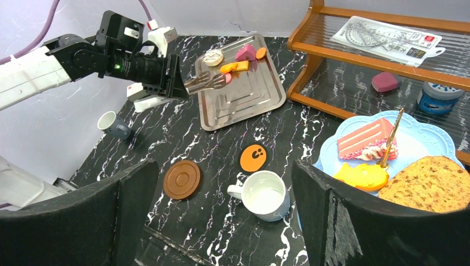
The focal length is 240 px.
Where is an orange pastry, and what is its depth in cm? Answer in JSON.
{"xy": [363, 176], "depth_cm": 29.5}
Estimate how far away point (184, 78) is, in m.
0.869
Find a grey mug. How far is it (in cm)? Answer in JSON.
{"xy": [113, 124], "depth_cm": 73.7}
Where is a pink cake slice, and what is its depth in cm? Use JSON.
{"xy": [366, 139], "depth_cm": 30.3}
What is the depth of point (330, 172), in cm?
32.9
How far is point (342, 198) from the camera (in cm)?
8.4
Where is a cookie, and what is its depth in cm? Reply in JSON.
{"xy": [427, 177], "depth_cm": 25.6}
